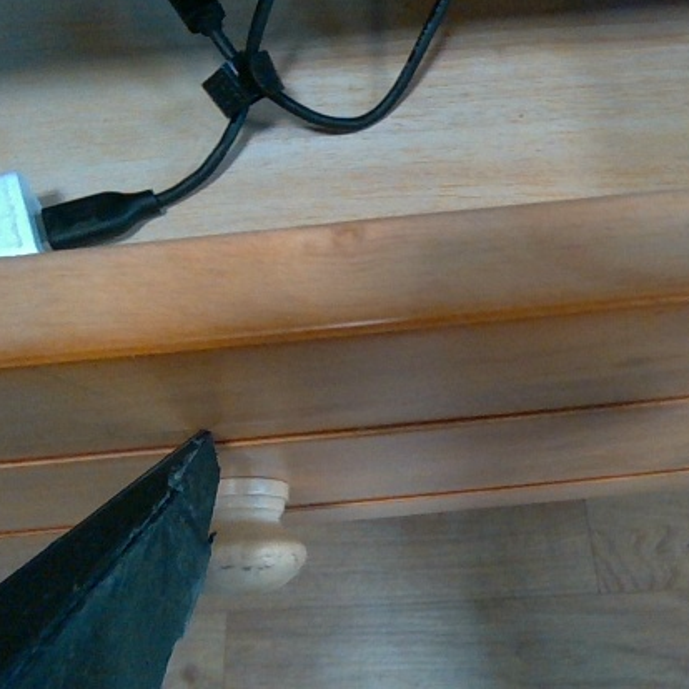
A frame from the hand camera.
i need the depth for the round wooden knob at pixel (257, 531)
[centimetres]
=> 12.2 centimetres.
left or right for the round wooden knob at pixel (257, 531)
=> Left.
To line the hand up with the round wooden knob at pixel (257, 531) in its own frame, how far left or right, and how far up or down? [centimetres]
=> 3.8 centimetres left, 2.9 centimetres down.
